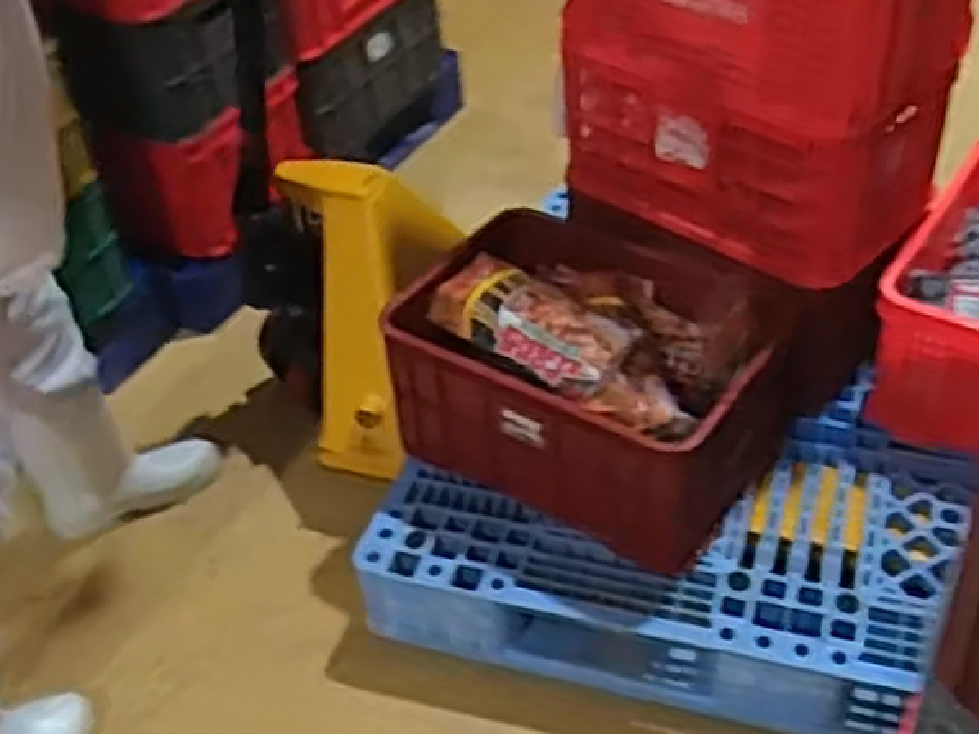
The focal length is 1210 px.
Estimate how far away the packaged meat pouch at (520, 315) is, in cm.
167.1
